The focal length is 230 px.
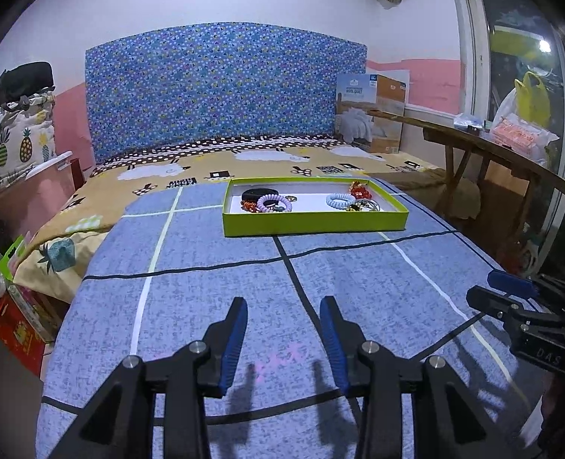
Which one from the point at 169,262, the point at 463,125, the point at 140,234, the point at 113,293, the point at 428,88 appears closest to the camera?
the point at 113,293

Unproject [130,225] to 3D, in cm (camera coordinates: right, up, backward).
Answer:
(-24.9, 1.0, -32.0)

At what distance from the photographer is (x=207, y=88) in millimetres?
1167

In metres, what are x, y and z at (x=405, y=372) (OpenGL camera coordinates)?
(0.045, -0.051, -0.063)

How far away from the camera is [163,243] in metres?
0.281

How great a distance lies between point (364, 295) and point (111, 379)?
217mm

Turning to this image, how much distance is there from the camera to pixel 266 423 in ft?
0.347

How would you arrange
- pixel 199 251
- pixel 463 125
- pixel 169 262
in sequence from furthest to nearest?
pixel 463 125, pixel 199 251, pixel 169 262

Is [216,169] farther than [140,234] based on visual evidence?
Yes

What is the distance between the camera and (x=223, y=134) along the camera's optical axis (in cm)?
135.7

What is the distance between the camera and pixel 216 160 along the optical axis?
983 mm

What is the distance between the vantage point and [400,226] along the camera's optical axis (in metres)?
0.331

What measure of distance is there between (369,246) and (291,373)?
20.3cm

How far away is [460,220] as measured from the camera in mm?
917

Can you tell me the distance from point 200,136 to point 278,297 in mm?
1370

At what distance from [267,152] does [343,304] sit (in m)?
1.047

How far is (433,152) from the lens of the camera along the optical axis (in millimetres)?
1176

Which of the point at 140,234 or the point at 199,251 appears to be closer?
the point at 199,251

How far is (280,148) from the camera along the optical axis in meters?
1.252

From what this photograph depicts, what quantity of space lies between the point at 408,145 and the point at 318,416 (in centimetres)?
164.9

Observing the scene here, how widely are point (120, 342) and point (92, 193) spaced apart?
81.3 centimetres

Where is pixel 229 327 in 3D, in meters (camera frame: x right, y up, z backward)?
(-0.022, -0.040, -0.088)

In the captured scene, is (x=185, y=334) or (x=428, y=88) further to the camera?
(x=428, y=88)
